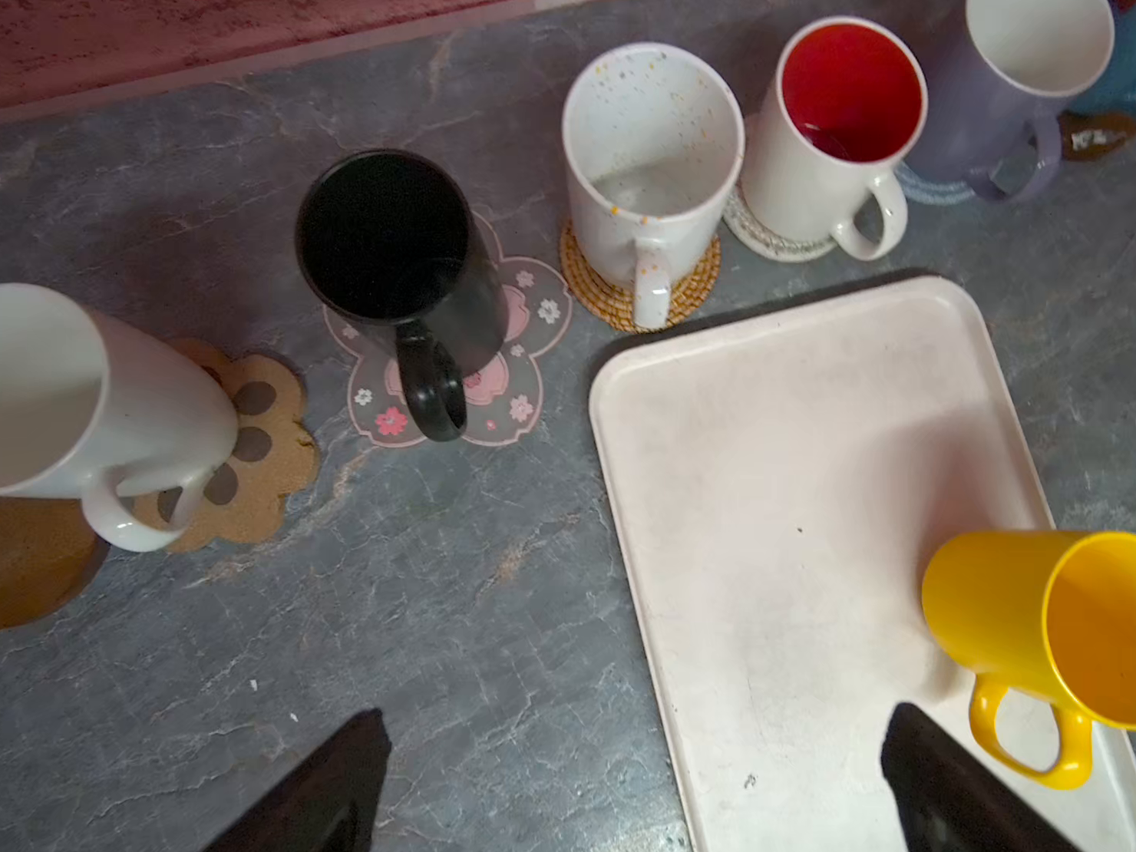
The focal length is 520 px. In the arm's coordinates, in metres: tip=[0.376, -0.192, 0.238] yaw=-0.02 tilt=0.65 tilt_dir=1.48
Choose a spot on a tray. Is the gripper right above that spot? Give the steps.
Tray: at (807, 439)
Going straight down, the gripper lands at: (609, 604)
Error right in the image ≈ 0.128 m
Error up in the image ≈ 0.095 m
Image right, in the arm's axes = (cos(yaw), sin(yaw)) = (cos(-0.02), sin(-0.02)) = (1.000, -0.020)
Image up, in the arm's axes = (-sin(yaw), cos(yaw)) = (0.020, 1.000)
Move = error right × image right + error up × image up = 0.128 × (1.000, -0.020) + 0.095 × (0.020, 1.000) = (0.130, 0.092) m
Goal = tip + move = (0.376, -0.192) + (0.130, 0.092) = (0.506, -0.100) m
Distance to move = √(0.130² + 0.092²) = 0.159 m
Lined up (within 0.02 m)? 0.159 ≥ 0.02, so no
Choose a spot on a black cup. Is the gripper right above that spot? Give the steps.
Black cup: at (361, 222)
Going straight down, the gripper lands at: (609, 604)
Error right in the image ≈ -0.130 m
Error up in the image ≈ 0.187 m
Image right, in the arm's axes = (cos(yaw), sin(yaw)) = (cos(-0.02), sin(-0.02)) = (1.000, -0.020)
Image up, in the arm's axes = (-sin(yaw), cos(yaw)) = (0.020, 1.000)
Move = error right × image right + error up × image up = -0.130 × (1.000, -0.020) + 0.187 × (0.020, 1.000) = (-0.126, 0.190) m
Goal = tip + move = (0.376, -0.192) + (-0.126, 0.190) = (0.250, -0.002) m
Distance to move = √((-0.126)² + 0.190²) = 0.228 m
Lined up (within 0.02 m)? 0.228 ≥ 0.02, so no
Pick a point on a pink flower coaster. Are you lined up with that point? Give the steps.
Pink flower coaster: at (505, 388)
Going straight down, the gripper lands at: (609, 604)
Error right in the image ≈ -0.067 m
Error up in the image ≈ 0.125 m
Image right, in the arm's axes = (cos(yaw), sin(yaw)) = (cos(-0.02), sin(-0.02)) = (1.000, -0.020)
Image up, in the arm's axes = (-sin(yaw), cos(yaw)) = (0.020, 1.000)
Move = error right × image right + error up × image up = -0.067 × (1.000, -0.020) + 0.125 × (0.020, 1.000) = (-0.065, 0.126) m
Goal = tip + move = (0.376, -0.192) + (-0.065, 0.126) = (0.311, -0.066) m
Distance to move = √((-0.065)² + 0.126²) = 0.142 m
Lined up (within 0.02 m)? 0.142 ≥ 0.02, so no
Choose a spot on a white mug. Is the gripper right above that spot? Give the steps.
White mug: at (653, 120)
Going straight down, the gripper lands at: (609, 604)
Error right in the image ≈ 0.024 m
Error up in the image ≈ 0.257 m
Image right, in the arm's axes = (cos(yaw), sin(yaw)) = (cos(-0.02), sin(-0.02)) = (1.000, -0.020)
Image up, in the arm's axes = (-sin(yaw), cos(yaw)) = (0.020, 1.000)
Move = error right × image right + error up × image up = 0.024 × (1.000, -0.020) + 0.257 × (0.020, 1.000) = (0.029, 0.257) m
Goal = tip + move = (0.376, -0.192) + (0.029, 0.257) = (0.405, 0.065) m
Distance to move = √(0.029² + 0.257²) = 0.259 m
Lined up (within 0.02 m)? 0.259 ≥ 0.02, so no
